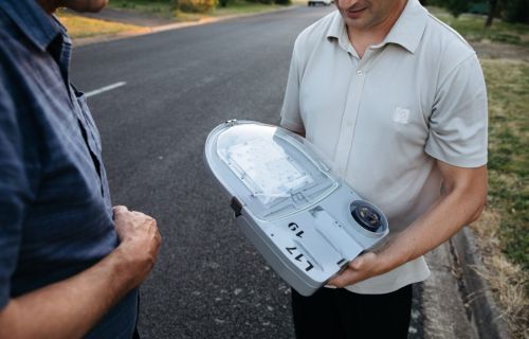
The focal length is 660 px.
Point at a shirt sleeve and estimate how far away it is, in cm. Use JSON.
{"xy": [460, 117], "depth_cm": 155.2}
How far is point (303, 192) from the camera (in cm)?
153.9
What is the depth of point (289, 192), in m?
1.528
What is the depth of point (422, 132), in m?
1.622
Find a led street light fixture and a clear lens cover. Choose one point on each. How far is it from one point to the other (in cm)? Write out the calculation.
Led street light fixture: pixel (292, 202), depth ~ 150.7 cm
Clear lens cover: pixel (270, 168), depth ~ 155.9 cm
Difference across the image ~ 9.2 cm
Depth difference = 155.9 - 150.7 = 5.2 cm
Total distance = sqrt(difference across the image**2 + depth difference**2) = sqrt(9.2**2 + 5.2**2) = 10.6 cm
